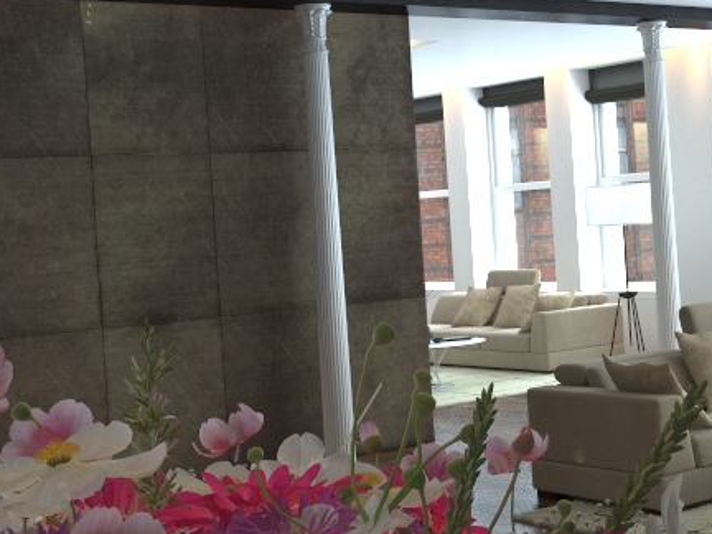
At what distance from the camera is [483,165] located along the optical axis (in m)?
16.8

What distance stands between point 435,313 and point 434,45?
13.5ft

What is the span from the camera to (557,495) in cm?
765

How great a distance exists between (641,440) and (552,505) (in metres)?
0.74

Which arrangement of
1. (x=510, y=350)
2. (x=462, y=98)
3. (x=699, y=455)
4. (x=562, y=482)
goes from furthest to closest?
(x=462, y=98) > (x=510, y=350) > (x=562, y=482) > (x=699, y=455)

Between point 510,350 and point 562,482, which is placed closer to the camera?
point 562,482

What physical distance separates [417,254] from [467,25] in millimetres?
2288

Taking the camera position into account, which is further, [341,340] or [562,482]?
[341,340]

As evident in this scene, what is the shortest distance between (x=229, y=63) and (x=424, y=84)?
7.11 meters

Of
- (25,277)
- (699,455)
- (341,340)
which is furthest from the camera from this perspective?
(341,340)

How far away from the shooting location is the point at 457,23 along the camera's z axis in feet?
36.5

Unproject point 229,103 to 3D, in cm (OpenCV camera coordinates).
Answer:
(-77, -101, 915)

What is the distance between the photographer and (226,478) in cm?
51

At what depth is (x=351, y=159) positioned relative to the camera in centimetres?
962

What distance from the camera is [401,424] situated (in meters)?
9.81

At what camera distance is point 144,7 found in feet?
29.1

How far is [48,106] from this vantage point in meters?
8.55

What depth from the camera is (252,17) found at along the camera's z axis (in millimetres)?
9246

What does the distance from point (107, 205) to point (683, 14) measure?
460 cm

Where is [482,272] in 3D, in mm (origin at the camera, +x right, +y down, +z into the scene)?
(1451, 67, 16781)

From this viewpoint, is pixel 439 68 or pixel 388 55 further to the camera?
pixel 439 68

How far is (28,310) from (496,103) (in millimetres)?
8974

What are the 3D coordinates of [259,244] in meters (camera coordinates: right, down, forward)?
(-0.59, -0.14, 9.25)
